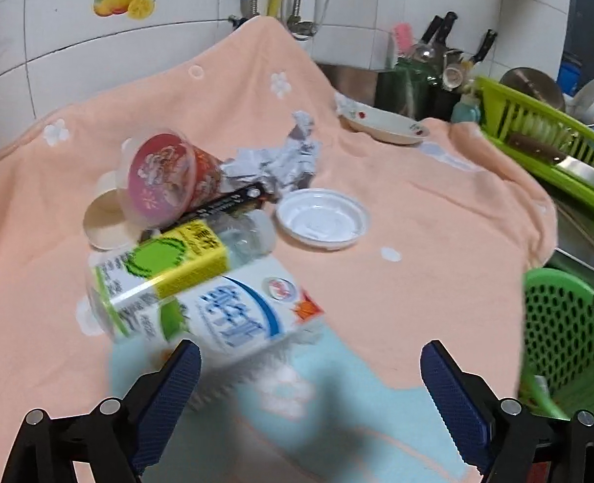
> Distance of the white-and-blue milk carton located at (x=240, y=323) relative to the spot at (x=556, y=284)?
Straight-line distance, the spot at (x=556, y=284) to the white-and-blue milk carton located at (x=240, y=323): 45.0 cm.
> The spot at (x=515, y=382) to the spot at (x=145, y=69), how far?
The 3D distance between the spot at (x=515, y=382) and the spot at (x=145, y=69) comes to 56.5 cm.
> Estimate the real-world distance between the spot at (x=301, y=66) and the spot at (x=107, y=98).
The 3D distance between the spot at (x=301, y=66) and the spot at (x=107, y=98) comes to 33.0 cm.
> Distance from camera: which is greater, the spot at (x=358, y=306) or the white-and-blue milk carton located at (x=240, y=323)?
Of the spot at (x=358, y=306) and the white-and-blue milk carton located at (x=240, y=323), the one farther from the camera is the spot at (x=358, y=306).
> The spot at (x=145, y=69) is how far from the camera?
From the viewpoint of this photo, the spot at (x=145, y=69) is 34.7 cm away.
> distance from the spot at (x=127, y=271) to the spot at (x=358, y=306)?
From the spot at (x=127, y=271) to the spot at (x=358, y=306) it is 18.0 cm.
